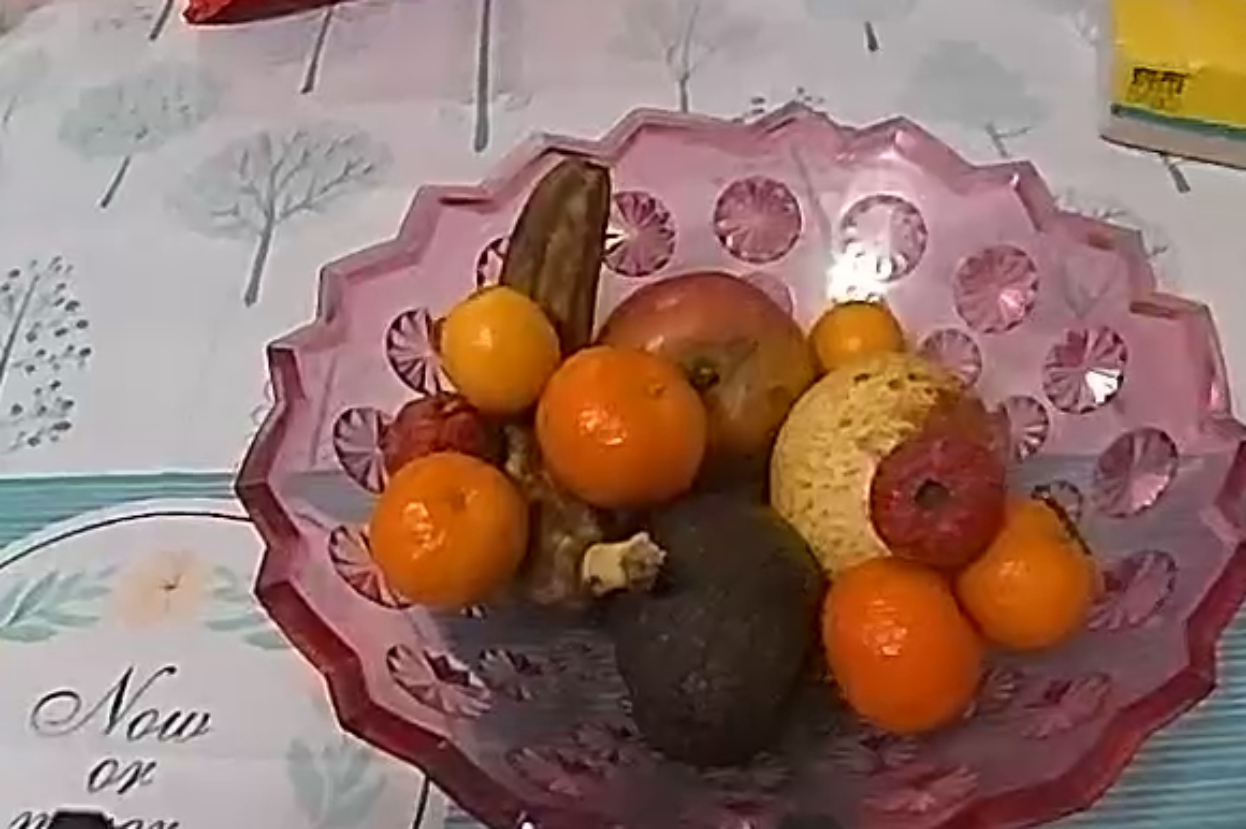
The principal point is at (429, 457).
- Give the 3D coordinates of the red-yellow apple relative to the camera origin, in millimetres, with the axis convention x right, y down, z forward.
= [83, -44, 371]
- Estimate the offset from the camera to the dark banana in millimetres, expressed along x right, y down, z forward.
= [34, -73, 376]
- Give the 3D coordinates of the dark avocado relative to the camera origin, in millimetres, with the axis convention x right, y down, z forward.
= [65, 32, 307]
